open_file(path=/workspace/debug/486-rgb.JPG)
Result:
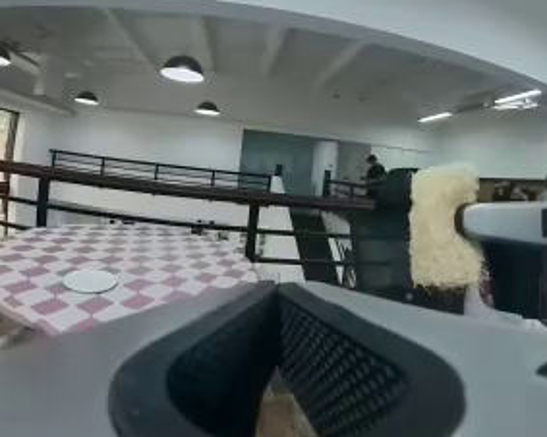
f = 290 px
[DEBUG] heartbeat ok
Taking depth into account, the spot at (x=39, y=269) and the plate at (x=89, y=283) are 19.3 cm apart.
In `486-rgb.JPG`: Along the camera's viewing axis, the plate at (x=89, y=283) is 85.0 cm out.
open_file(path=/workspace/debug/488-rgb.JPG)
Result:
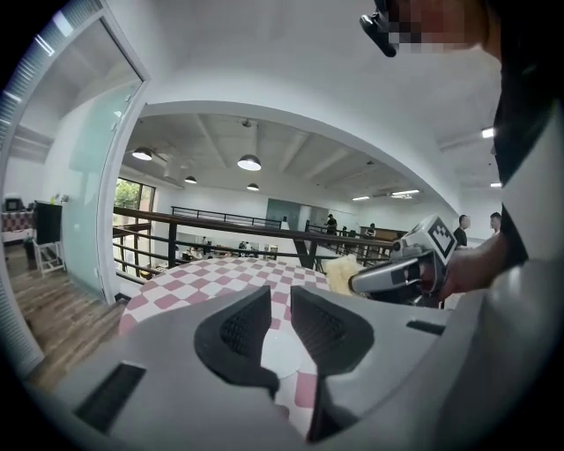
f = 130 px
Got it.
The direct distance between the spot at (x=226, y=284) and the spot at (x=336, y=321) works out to 60.6 cm.
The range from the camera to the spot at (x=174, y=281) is 45.8 cm.
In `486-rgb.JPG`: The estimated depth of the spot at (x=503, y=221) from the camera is 17.2 cm.
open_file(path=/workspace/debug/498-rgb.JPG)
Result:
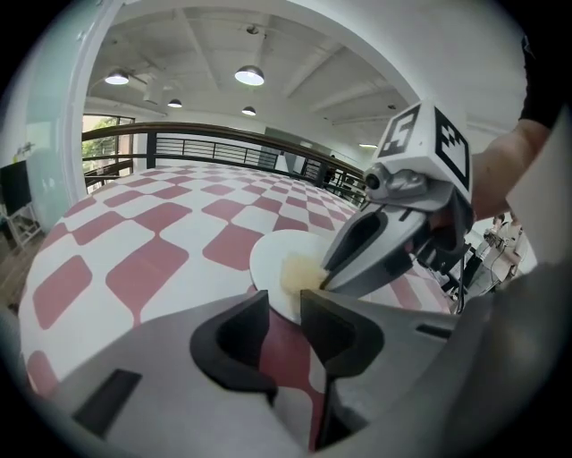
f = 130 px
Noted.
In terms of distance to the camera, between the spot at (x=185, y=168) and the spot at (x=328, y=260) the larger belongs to the spot at (x=185, y=168).
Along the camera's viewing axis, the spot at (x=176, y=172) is 37.8 cm out.
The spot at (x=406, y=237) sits 7.4 cm from the camera.
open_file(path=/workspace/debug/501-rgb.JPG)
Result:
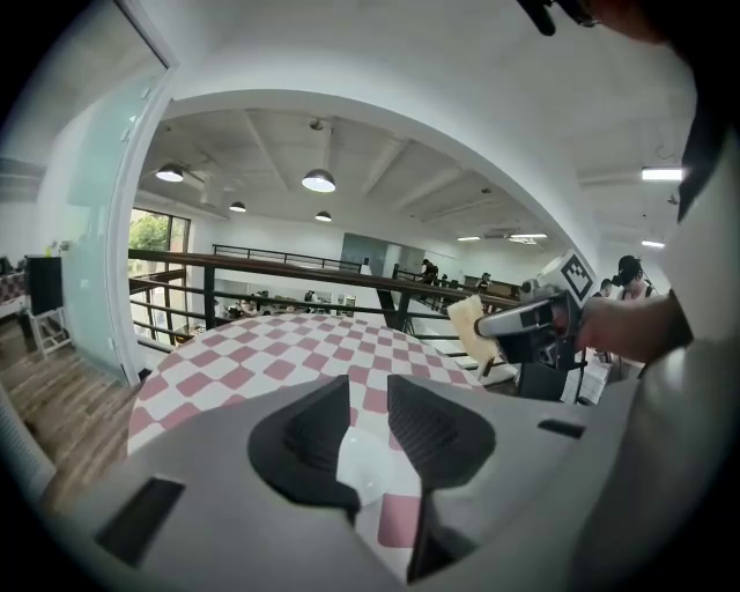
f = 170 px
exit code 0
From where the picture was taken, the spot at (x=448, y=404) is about 6.4 cm away.
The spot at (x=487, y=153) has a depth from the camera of 114.2 cm.
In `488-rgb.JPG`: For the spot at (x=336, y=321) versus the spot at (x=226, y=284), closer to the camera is the spot at (x=336, y=321).
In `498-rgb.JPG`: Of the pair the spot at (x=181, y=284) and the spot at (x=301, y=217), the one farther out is the spot at (x=301, y=217).
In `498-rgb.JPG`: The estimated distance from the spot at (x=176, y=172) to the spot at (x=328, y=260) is 54.1 cm.
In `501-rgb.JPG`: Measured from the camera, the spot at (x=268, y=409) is 6.1 cm away.
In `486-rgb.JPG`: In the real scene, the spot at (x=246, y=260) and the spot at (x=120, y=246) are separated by 53.9 cm, point to point.
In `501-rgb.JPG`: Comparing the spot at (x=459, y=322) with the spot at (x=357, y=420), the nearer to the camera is the spot at (x=459, y=322).
